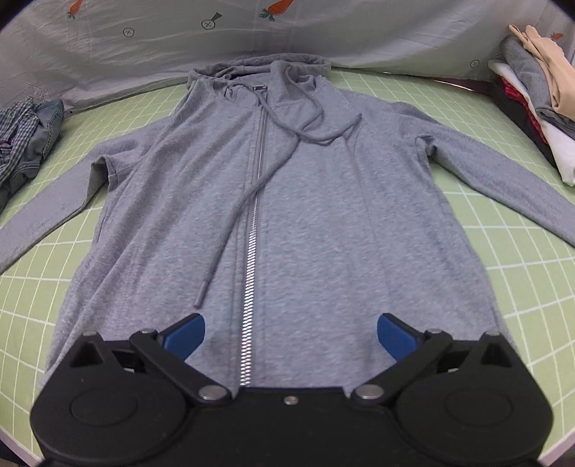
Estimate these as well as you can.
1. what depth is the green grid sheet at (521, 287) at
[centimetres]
~17.5 centimeters
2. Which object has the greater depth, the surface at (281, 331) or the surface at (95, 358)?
The surface at (281, 331)
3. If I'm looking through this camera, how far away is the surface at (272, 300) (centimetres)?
~17.1 centimeters
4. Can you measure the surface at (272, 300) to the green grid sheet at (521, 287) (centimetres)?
~22.1 centimeters
